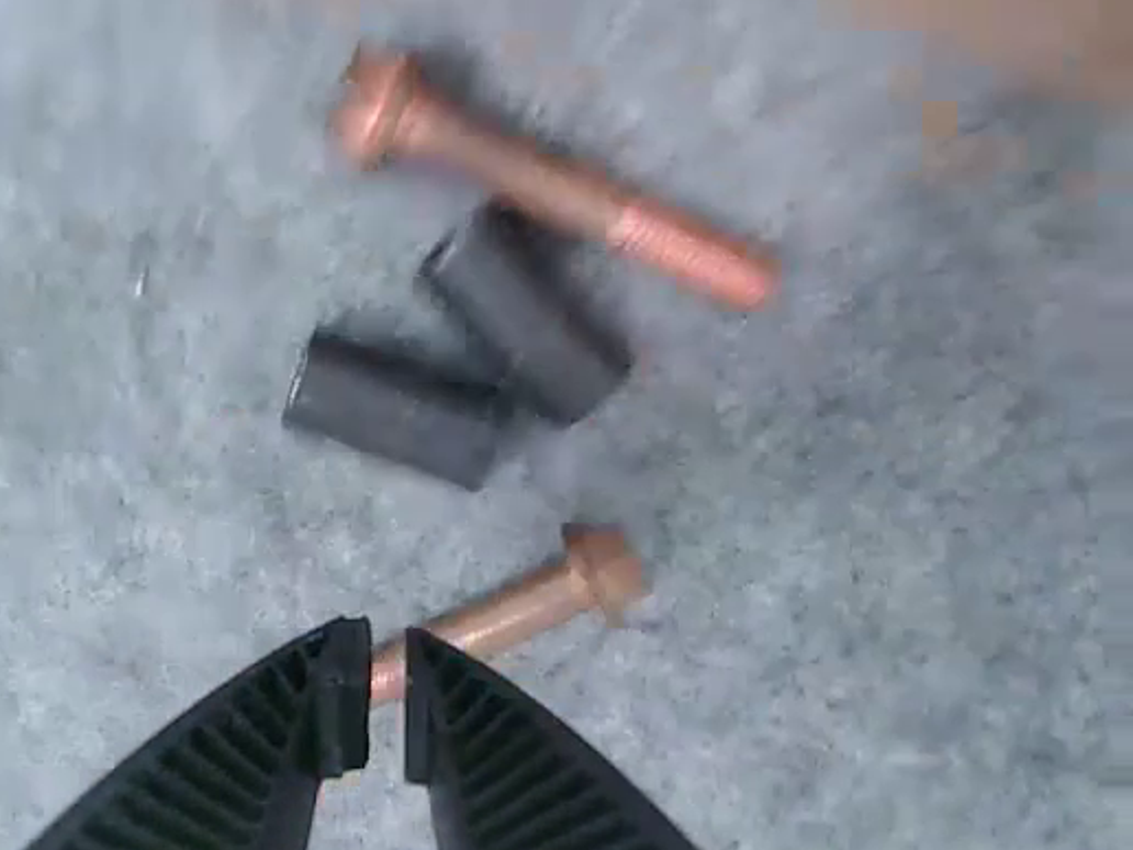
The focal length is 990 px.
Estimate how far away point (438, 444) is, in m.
0.157
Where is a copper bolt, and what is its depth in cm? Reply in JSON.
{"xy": [389, 115], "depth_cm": 14.0}
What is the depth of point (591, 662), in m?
0.189
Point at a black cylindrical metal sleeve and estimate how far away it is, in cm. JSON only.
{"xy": [365, 398], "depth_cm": 15.4}
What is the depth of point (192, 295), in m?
0.164
